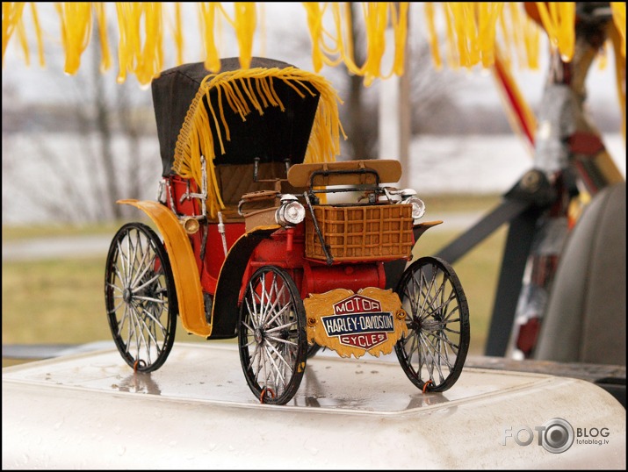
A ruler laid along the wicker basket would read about 6.1 centimeters.
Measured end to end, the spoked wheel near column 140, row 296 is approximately 9.8 centimeters.
